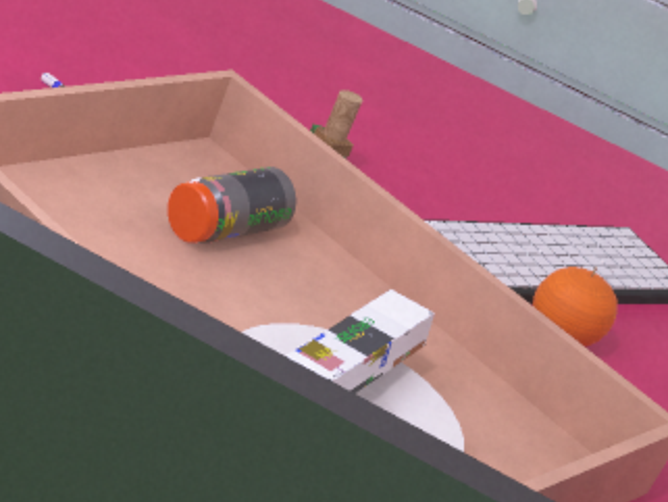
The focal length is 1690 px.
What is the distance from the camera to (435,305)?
5.270 ft

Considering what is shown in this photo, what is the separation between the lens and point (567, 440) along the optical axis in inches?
59.79

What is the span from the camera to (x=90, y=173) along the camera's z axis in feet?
5.29

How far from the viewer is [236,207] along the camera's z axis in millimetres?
1557

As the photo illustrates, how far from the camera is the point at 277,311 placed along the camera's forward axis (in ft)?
5.00

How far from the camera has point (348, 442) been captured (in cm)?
65.7

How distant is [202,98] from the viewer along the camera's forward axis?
172.3 cm

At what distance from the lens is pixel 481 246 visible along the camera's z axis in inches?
68.98

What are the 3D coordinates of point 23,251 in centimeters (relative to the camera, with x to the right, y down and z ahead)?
(-12.5, 0.0, 67.6)

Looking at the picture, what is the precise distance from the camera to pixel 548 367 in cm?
153.4

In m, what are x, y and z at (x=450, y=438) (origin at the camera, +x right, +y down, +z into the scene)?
(0.098, 0.157, 1.423)

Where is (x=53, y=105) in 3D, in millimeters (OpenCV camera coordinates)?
(-260, -135, 1565)
